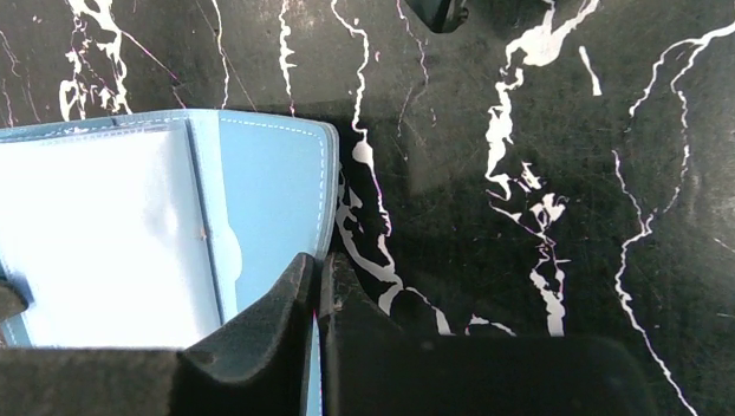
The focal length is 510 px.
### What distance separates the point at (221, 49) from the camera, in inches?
6.5 inches

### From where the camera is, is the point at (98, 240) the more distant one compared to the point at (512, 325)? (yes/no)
yes

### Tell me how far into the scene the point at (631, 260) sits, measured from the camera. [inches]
4.8 inches

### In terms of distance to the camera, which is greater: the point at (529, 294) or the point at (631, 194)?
the point at (529, 294)

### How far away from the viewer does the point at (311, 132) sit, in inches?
5.8 inches

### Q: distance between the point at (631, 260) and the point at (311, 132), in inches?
3.5 inches

